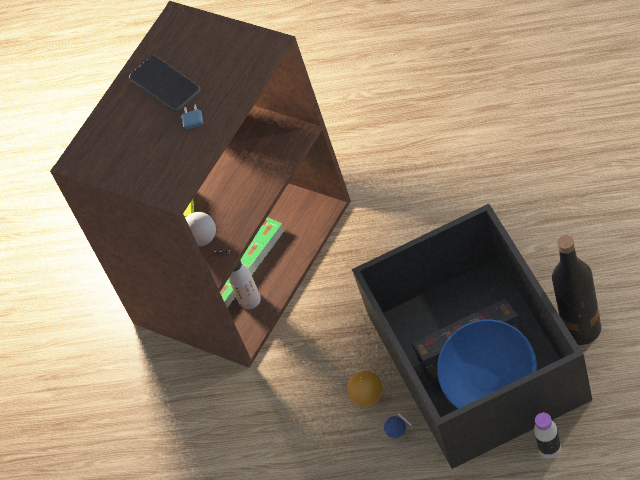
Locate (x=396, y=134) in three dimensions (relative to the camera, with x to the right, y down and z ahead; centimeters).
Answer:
(16.5, -22.7, 410.0)

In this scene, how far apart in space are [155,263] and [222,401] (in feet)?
1.132

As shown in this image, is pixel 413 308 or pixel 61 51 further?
pixel 61 51

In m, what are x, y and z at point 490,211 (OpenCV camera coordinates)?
(0.334, -0.056, 3.721)

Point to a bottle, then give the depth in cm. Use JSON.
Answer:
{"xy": [576, 294], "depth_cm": 356.0}

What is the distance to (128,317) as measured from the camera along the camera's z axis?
397.3 cm

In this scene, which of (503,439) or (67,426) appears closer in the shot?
(503,439)

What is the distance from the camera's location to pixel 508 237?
3.677 m

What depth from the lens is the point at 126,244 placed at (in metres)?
3.635

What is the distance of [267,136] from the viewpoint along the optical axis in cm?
381.3

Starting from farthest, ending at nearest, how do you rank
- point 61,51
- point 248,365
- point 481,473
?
point 61,51
point 248,365
point 481,473

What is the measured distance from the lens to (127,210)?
11.493 ft

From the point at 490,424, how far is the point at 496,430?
0.103 ft

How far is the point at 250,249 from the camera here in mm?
3957

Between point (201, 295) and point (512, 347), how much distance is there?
0.605 m

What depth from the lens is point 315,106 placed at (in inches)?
147.73

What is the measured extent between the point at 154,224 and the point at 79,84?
3.212ft

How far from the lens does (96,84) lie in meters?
4.370
